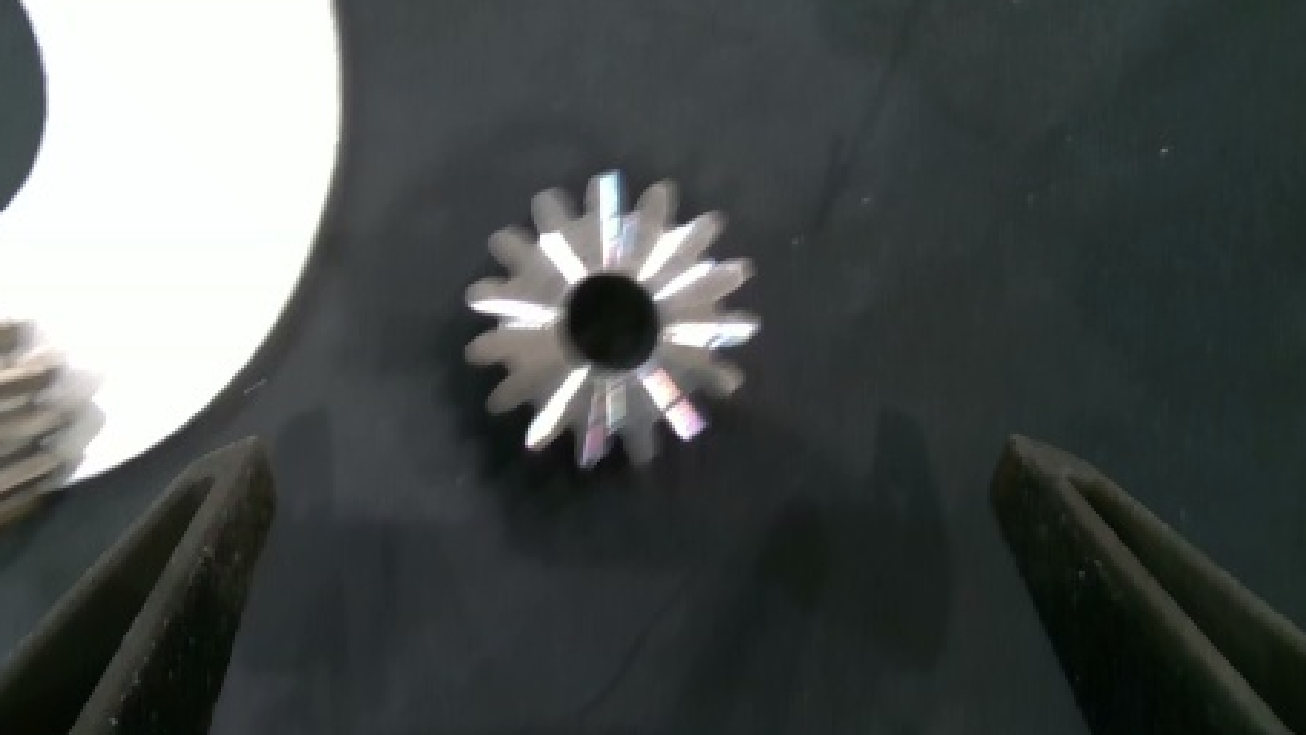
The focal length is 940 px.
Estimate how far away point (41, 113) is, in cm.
15.3
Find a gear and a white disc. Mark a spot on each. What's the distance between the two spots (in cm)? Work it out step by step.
Gear: at (612, 331), depth ≈ 14.0 cm
White disc: at (142, 251), depth ≈ 15.2 cm
Difference across the image ≈ 7.8 cm
Depth difference = 15.2 - 14.0 = 1.2 cm
Total distance = √(difference across the image² + depth difference²) = √(7.8² + 1.2²) = 7.9 cm
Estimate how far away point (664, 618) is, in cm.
17.4
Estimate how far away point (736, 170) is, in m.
0.153
